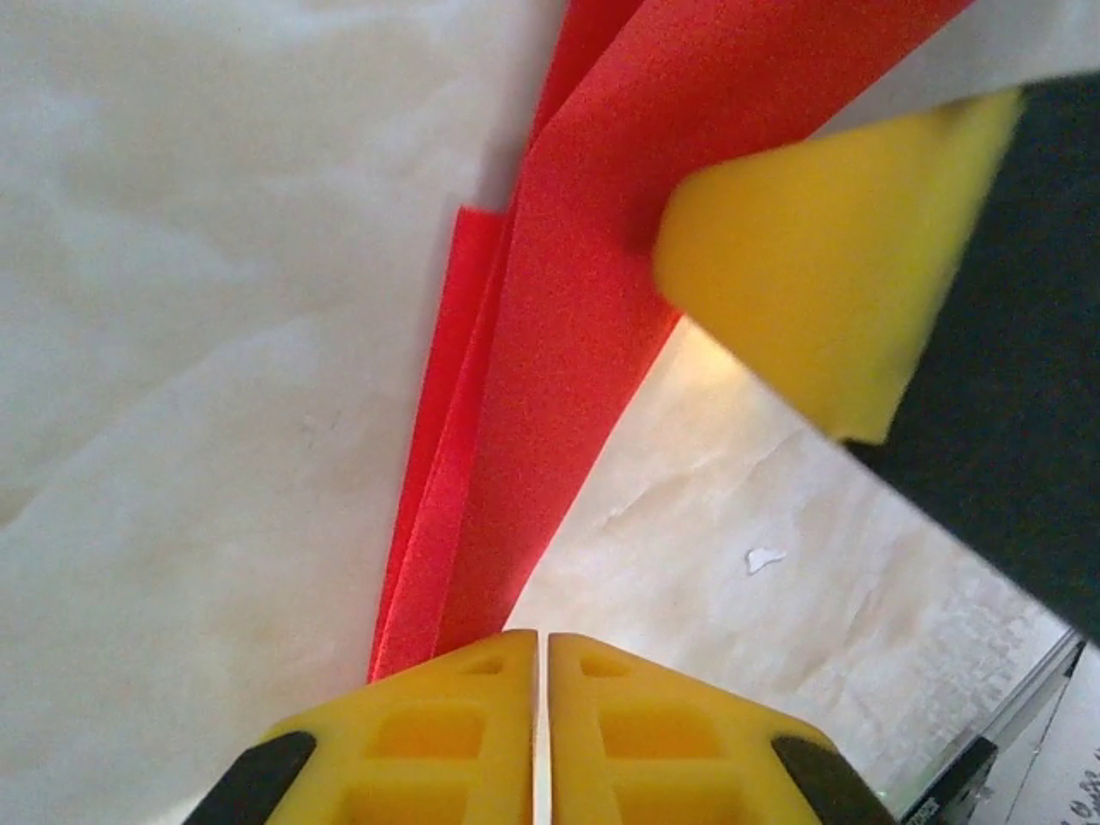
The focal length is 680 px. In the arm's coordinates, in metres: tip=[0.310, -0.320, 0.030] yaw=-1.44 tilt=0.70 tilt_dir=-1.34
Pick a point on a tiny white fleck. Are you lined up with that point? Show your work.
Tiny white fleck: pixel (762, 559)
Spot straight below the gripper: (497, 624)
Error right in the image ≈ 0.074 m
Error up in the image ≈ -0.021 m (measured in the arm's xy plane; from this camera angle, the point appears above the landing spot)
Image right, in the arm's axes = (cos(yaw), sin(yaw)) = (cos(-1.44), sin(-1.44)) = (0.130, -0.991)
Image up, in the arm's axes = (-sin(yaw), cos(yaw)) = (0.991, 0.130)
Move = error right · image right + error up · image up = 0.074 · (0.130, -0.991) + (-0.021) · (0.991, 0.130) = (-0.011, -0.076) m
Goal = tip + move = (0.310, -0.320) + (-0.011, -0.076) = (0.299, -0.396) m
Distance to move = √((-0.011)² + (-0.076)²) = 0.077 m
Lined up (within 0.02 m)? 0.077 ≥ 0.02, so no
